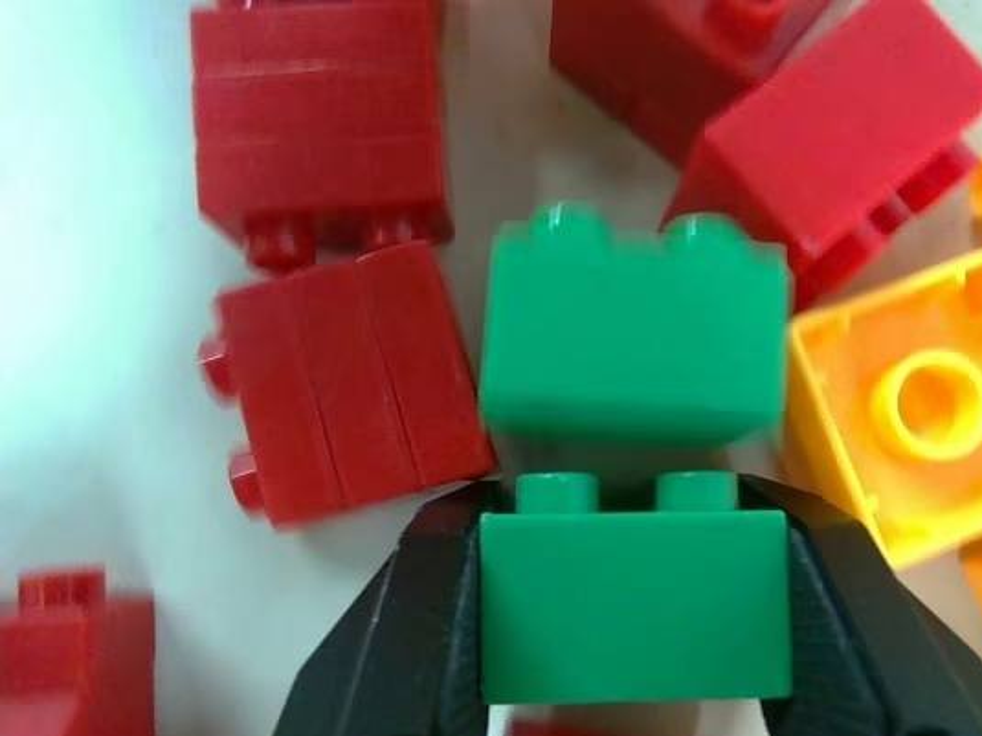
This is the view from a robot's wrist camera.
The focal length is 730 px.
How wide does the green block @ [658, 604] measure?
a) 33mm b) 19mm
b
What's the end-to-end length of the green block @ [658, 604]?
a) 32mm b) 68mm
a
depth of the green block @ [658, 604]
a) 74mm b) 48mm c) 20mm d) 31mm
a
